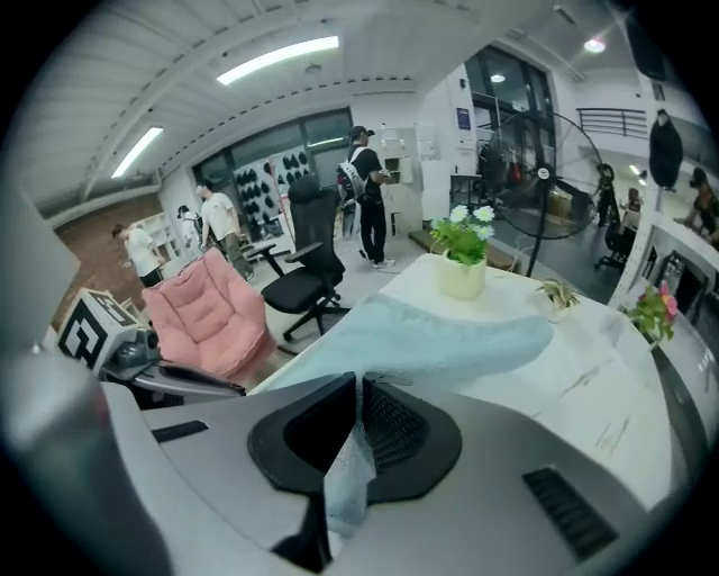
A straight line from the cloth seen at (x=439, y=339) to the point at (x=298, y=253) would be 766 mm long.
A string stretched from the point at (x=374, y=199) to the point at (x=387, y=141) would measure 1407 mm.
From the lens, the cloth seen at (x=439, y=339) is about 248 mm away.
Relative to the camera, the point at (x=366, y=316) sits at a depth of 315 mm.
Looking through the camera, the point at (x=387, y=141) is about 2067 mm away.
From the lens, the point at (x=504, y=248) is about 1531 mm away.
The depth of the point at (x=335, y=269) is 1147 mm.
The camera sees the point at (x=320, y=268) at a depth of 967 mm.
